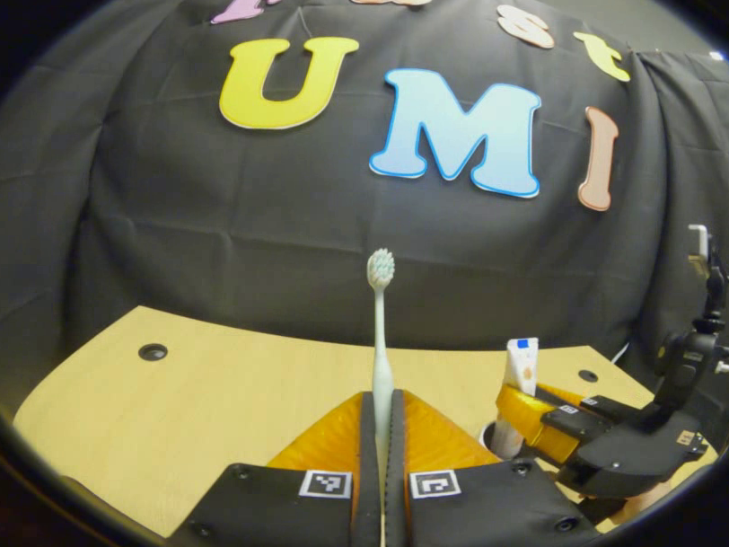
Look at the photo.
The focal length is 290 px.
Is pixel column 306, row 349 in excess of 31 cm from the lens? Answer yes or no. yes
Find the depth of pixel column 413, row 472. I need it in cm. 6.6
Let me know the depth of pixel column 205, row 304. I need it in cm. 64.9
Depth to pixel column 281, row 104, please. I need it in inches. 21.6
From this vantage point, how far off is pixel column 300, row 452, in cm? 8.3
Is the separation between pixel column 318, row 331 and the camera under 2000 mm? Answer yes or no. yes
